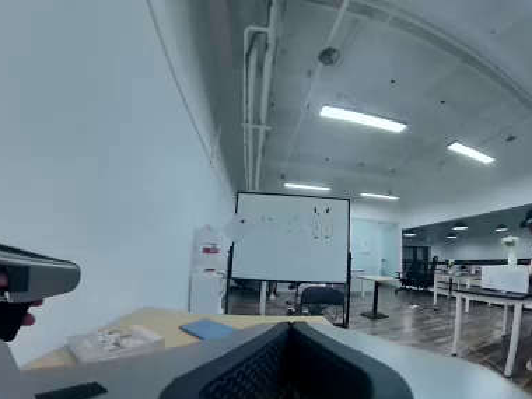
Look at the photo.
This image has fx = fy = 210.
For the whiteboard, the width is 1.19 m.
Looking through the camera, the whiteboard is about 2.10 m away.
